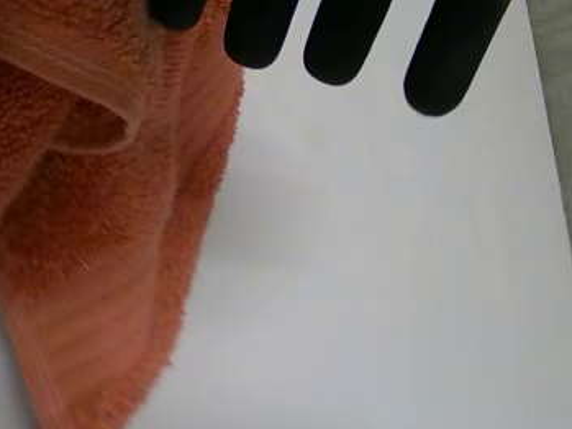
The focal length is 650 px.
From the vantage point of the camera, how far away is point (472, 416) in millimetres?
450

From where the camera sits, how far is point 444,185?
480 mm

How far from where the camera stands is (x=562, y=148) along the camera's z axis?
1.973ft

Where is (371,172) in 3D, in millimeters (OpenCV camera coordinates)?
(54, -28, 427)

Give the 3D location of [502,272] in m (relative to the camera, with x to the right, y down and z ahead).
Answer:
(0.159, 0.042, 0.508)

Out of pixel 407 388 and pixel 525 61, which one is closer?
pixel 407 388

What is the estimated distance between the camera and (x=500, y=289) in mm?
502

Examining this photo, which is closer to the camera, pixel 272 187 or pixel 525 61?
pixel 272 187

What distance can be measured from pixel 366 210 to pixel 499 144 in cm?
18.0

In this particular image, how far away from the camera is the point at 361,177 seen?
41.9cm

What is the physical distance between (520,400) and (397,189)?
180 mm

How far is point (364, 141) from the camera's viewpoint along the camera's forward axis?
0.428 m

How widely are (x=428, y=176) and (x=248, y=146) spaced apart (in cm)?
16.2

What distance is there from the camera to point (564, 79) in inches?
23.92

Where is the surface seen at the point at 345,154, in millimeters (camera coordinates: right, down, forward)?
(36, -38, 413)

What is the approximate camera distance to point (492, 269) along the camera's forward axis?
1.642ft

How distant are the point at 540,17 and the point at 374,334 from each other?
1.286 ft

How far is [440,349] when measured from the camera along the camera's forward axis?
1.443ft

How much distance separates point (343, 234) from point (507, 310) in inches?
6.83

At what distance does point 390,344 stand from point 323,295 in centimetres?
6.1
